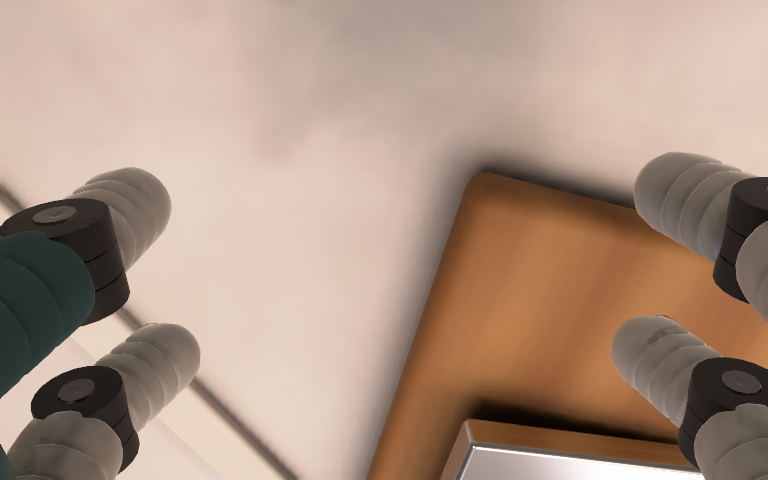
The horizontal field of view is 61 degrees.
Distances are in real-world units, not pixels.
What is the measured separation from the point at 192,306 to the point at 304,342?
40 millimetres

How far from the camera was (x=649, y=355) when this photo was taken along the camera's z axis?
0.428 feet

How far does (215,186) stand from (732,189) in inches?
5.75

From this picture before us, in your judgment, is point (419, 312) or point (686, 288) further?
point (419, 312)

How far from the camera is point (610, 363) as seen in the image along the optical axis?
20.5cm

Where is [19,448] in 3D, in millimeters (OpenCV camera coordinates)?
(-62, 35, 111)

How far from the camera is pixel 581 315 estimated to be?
0.646 ft

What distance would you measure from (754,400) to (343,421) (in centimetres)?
15.8

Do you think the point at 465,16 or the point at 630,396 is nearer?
the point at 465,16

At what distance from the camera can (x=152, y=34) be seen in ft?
0.596

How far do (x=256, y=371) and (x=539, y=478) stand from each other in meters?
0.103

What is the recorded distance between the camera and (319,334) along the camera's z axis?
227 millimetres

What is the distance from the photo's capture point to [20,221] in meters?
0.103

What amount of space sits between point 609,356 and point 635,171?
0.189ft

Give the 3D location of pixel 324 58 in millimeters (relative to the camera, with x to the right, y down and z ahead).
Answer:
(-17, -51, 183)

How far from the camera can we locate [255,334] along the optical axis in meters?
0.227

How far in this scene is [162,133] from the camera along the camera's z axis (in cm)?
19.5

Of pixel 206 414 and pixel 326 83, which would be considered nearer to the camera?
pixel 326 83

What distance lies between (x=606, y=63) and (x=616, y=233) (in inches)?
1.88

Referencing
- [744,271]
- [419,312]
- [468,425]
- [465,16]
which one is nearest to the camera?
[744,271]

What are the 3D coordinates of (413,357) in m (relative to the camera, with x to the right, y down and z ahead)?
(0.010, 0.038, 0.212)

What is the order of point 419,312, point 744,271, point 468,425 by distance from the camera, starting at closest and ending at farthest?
point 744,271 → point 468,425 → point 419,312

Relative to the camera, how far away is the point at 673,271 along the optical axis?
0.621ft
